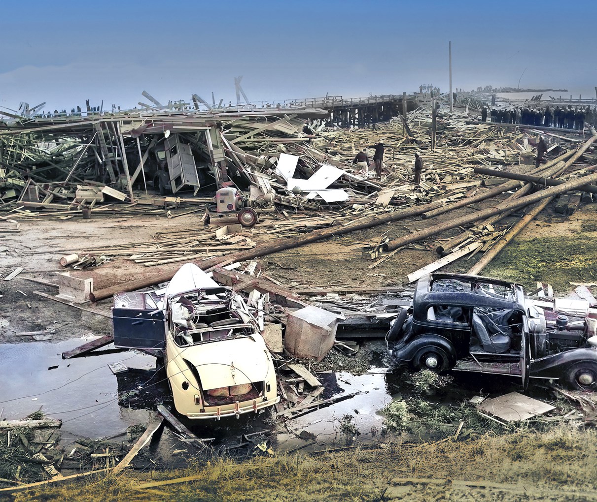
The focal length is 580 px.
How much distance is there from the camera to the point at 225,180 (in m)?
24.7

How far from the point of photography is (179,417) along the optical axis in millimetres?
8906

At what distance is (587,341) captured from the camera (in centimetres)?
912

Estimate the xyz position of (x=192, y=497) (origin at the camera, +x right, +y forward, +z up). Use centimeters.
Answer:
(-124, 682, -289)

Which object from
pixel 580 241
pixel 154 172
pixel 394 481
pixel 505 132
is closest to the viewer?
pixel 394 481

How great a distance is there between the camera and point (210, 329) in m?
9.23

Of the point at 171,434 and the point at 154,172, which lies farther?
the point at 154,172

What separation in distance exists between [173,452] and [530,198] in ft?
56.4

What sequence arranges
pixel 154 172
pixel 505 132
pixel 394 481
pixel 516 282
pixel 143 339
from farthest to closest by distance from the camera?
pixel 505 132 → pixel 154 172 → pixel 516 282 → pixel 143 339 → pixel 394 481

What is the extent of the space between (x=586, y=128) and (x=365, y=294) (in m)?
38.5

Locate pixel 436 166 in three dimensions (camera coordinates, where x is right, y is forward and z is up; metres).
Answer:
(7.45, 31.64, 4.58)

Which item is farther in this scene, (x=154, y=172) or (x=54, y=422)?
(x=154, y=172)

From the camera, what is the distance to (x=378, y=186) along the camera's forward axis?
25.2 m

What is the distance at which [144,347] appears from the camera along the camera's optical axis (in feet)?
35.0

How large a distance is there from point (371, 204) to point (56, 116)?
19853mm

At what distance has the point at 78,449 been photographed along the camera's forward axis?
8219mm

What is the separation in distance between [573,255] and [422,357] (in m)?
9.32

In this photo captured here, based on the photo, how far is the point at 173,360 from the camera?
29.0 ft

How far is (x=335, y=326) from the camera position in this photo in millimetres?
10711

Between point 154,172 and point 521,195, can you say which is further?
point 154,172

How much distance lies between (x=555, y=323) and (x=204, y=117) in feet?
70.8

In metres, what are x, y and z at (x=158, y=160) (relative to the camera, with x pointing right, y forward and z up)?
(-6.34, 26.38, 4.08)

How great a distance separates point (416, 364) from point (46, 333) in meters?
7.71
